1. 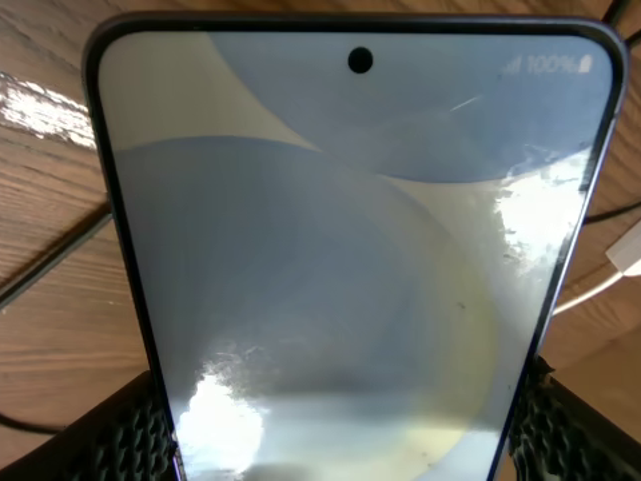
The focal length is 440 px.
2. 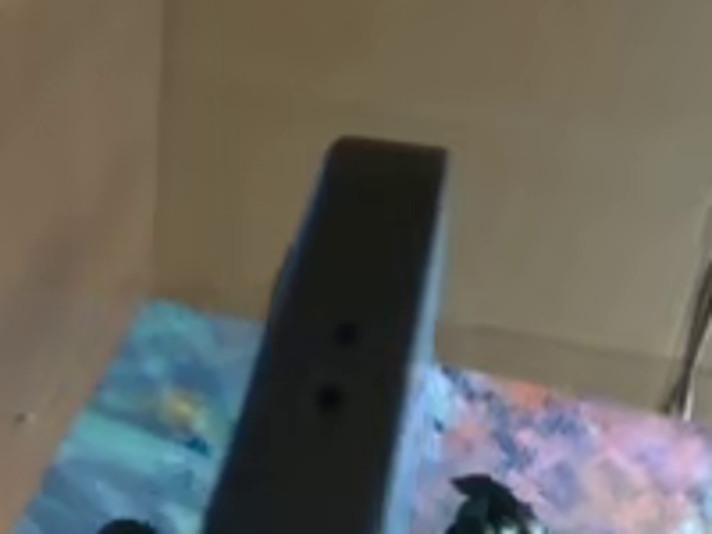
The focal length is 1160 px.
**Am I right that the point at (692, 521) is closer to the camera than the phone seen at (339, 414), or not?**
No.

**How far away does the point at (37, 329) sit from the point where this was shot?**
~731 millimetres.

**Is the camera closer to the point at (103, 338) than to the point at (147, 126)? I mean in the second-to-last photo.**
No.

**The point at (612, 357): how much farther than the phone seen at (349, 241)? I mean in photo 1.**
~638 millimetres.

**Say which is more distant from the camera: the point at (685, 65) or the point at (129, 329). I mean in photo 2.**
The point at (129, 329).

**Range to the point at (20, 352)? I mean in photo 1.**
~219 millimetres.

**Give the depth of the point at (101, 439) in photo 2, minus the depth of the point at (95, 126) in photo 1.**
1044 millimetres.

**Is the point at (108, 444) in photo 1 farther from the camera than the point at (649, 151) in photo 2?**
No.

